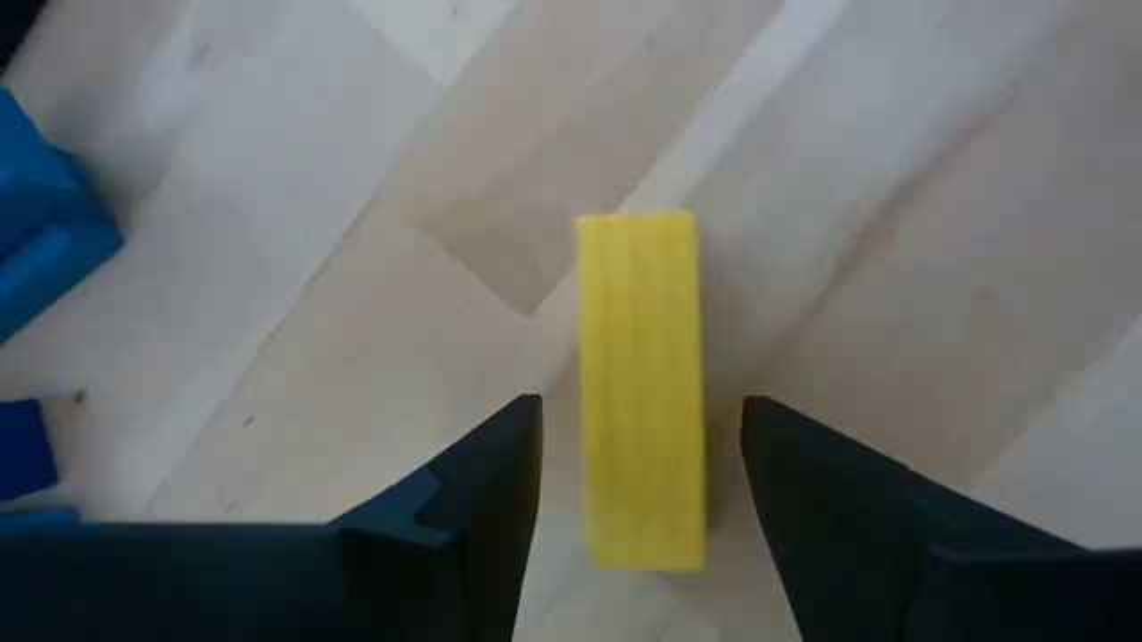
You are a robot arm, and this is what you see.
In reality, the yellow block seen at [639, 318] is 2.3 cm wide.
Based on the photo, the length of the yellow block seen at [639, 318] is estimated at 7.0 cm.
